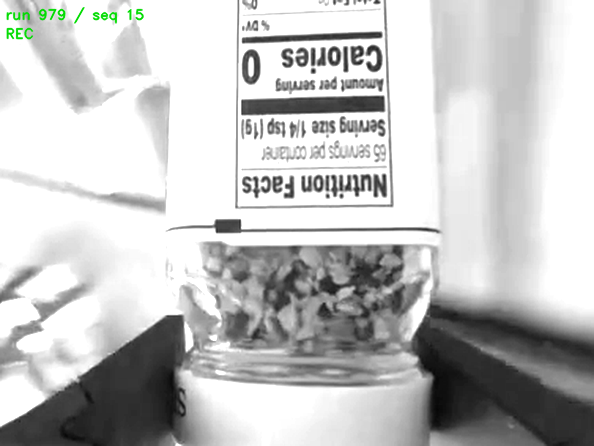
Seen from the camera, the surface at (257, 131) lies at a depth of 0.074 metres.
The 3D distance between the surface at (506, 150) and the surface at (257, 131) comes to 0.238 metres.
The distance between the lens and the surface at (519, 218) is 0.298 metres.
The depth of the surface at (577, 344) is 0.321 metres.
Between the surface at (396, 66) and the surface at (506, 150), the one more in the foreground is the surface at (396, 66).
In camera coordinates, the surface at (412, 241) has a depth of 0.075 metres.
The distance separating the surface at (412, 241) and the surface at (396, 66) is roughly 0.025 metres.
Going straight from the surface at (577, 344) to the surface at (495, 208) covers 0.101 metres.
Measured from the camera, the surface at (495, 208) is 0.303 metres away.
